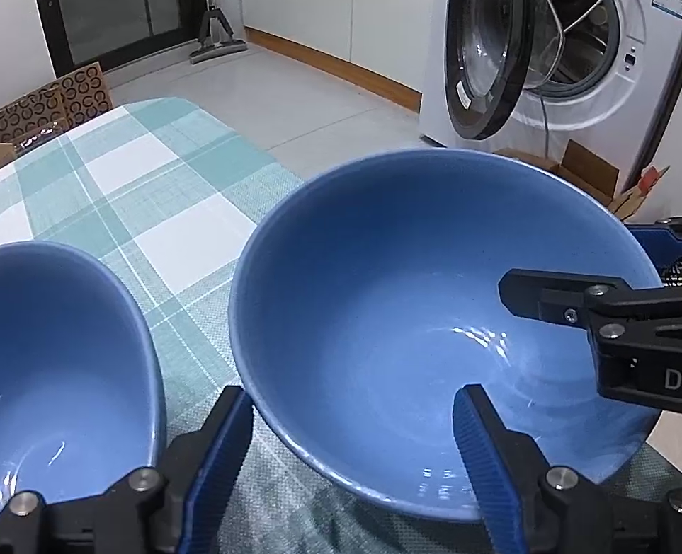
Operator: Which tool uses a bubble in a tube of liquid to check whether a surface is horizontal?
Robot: A spirit level
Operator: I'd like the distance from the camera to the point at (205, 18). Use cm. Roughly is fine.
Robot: 164
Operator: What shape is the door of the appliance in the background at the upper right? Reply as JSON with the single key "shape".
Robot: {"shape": "round"}
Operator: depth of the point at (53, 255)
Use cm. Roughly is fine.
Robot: 15
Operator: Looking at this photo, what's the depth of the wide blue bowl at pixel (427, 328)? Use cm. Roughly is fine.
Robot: 21
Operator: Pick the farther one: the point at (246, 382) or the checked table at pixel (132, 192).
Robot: checked table at pixel (132, 192)
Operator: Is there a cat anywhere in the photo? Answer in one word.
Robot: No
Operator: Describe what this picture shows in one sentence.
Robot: Black gripper fingers are at two blue bowls over a table with a green and white checked cloth, with an open front-loading washing machine in the background.
